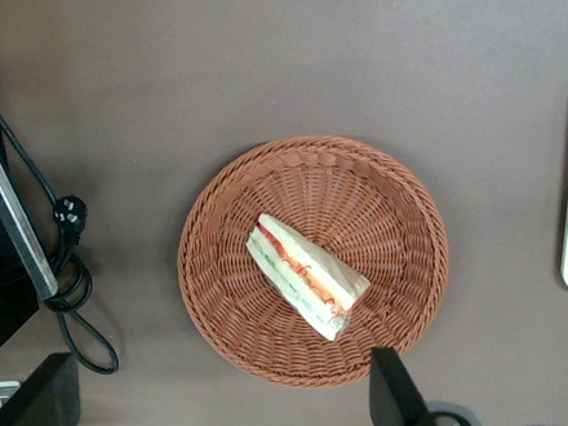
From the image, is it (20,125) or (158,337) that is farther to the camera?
(158,337)

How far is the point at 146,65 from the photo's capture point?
53.6 cm

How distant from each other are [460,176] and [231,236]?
10.69 inches

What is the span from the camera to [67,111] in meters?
0.549

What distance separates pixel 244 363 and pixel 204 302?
8.3 centimetres

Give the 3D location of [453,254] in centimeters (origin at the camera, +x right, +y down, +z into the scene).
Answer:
(20.3, 5.0, 59.9)

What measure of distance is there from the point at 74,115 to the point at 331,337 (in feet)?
1.196

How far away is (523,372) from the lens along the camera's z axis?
2.111ft

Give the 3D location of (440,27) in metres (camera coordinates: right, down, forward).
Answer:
(0.168, -0.198, 0.525)

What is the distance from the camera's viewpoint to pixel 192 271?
1.811 ft

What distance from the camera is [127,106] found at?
54.8 centimetres

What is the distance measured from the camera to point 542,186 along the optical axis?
1.885 feet

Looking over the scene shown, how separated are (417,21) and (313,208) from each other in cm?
23.1

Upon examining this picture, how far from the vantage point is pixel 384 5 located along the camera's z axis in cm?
51.8

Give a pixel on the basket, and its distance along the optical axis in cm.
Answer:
[227, 302], 59.5 cm

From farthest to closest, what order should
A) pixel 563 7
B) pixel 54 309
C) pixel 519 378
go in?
1. pixel 519 378
2. pixel 54 309
3. pixel 563 7

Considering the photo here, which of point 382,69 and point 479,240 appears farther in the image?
point 479,240

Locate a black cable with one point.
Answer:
(66,289)

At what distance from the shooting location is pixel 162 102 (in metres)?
0.547
